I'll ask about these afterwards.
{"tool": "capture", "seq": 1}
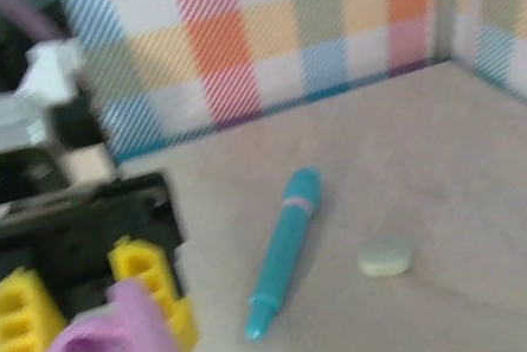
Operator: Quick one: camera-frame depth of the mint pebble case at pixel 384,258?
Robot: Roughly 48.8 cm.
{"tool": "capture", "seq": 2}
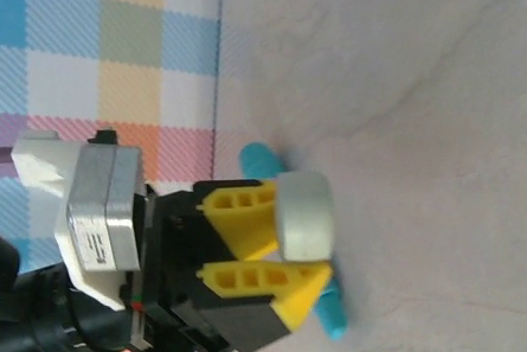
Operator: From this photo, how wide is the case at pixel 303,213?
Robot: Best guess: 2.7 cm.
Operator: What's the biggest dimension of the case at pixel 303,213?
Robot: Roughly 4.4 cm at its longest.
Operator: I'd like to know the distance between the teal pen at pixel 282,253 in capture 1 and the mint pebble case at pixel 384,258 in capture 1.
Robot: Straight line: 10.9 cm.
